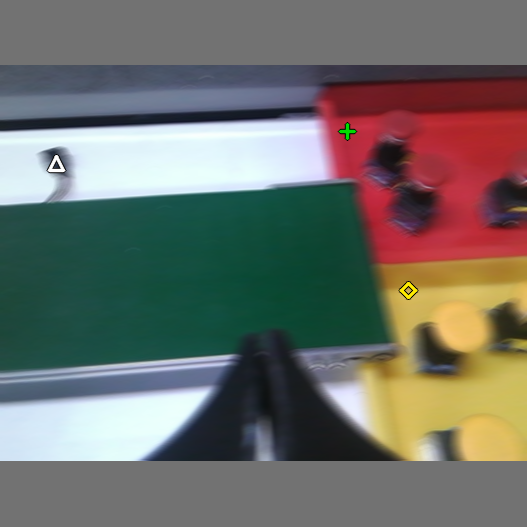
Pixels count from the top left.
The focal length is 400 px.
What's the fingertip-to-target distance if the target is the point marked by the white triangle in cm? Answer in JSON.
{"answer_cm": 43.6}
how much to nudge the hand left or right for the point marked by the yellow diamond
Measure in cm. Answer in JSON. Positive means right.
{"right_cm": 13.2}
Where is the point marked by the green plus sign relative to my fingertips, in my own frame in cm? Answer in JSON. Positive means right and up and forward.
{"right_cm": 9.9, "up_cm": 3.6, "forward_cm": 41.8}
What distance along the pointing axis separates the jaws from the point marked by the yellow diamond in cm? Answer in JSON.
{"answer_cm": 24.5}
